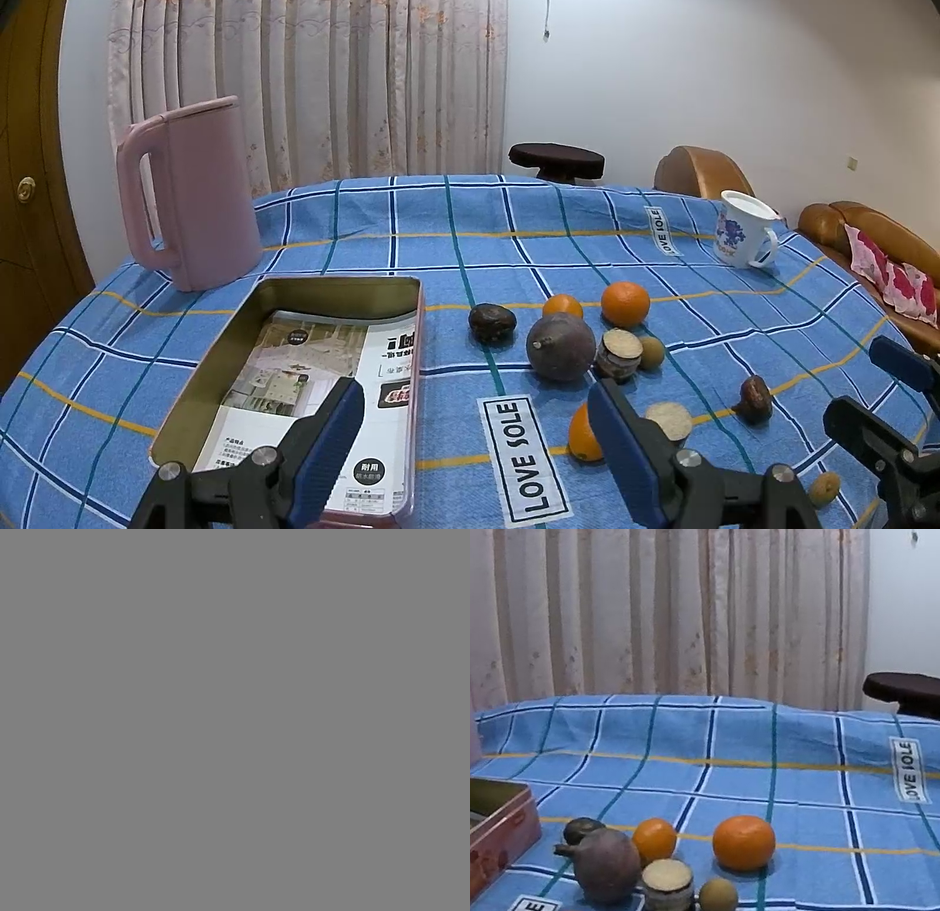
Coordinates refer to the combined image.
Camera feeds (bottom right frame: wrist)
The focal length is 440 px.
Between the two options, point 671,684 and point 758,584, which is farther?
point 758,584

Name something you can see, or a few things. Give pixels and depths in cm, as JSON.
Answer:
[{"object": "oranges", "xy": [742, 842], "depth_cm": 30.6}, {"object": "open tin", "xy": [477, 852], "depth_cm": 28.6}]

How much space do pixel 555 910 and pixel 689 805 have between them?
18.0cm

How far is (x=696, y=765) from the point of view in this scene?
511 millimetres

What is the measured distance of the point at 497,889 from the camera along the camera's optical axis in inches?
11.42

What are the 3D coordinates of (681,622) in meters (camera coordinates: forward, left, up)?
(1.586, 0.086, 0.360)

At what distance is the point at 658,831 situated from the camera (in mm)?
320

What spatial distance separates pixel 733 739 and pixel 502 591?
3.151 ft

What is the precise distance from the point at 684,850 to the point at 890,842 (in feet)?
0.580

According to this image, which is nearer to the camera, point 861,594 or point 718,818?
point 718,818

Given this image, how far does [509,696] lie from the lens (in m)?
1.202

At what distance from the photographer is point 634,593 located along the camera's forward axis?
57.82 inches

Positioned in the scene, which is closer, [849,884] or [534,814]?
[849,884]

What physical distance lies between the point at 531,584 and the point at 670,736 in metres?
0.877

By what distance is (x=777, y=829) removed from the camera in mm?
368

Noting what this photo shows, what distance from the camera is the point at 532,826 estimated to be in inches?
13.97

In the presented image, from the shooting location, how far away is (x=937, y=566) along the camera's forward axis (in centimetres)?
224.2

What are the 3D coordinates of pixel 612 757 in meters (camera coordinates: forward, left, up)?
(0.534, 0.115, -0.045)
